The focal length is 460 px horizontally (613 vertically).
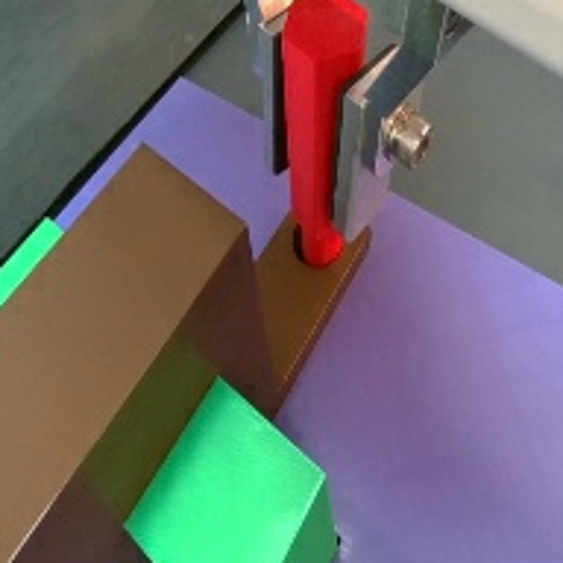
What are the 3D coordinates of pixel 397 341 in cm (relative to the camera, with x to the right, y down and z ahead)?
(4.1, 1.6, 16.2)

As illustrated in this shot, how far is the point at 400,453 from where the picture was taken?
146 millimetres

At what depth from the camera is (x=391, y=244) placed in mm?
180

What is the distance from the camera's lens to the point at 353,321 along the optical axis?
169mm

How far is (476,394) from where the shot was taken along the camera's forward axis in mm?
150

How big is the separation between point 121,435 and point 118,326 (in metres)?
0.01

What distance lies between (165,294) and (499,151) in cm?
23.7

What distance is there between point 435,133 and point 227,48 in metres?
0.17

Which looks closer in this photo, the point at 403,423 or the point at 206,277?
the point at 206,277

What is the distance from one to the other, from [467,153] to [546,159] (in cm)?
4.3

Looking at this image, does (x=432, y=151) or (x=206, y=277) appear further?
(x=432, y=151)

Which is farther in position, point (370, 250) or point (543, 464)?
point (370, 250)

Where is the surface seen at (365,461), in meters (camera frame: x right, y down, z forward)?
(0.027, 0.043, 0.146)

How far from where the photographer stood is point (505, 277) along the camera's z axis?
16.6 cm

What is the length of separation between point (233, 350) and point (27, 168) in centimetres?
23.6

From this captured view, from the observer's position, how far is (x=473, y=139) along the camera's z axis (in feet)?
0.88

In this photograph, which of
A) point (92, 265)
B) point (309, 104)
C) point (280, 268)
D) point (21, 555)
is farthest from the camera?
point (280, 268)

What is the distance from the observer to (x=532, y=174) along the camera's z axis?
0.824ft

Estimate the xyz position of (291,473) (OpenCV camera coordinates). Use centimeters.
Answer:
(0.2, 3.0, 9.5)

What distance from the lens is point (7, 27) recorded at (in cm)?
27.9

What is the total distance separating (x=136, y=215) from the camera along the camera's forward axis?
0.10 metres

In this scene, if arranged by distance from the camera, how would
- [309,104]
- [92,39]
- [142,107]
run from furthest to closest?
1. [142,107]
2. [92,39]
3. [309,104]

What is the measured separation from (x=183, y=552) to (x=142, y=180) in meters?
0.06
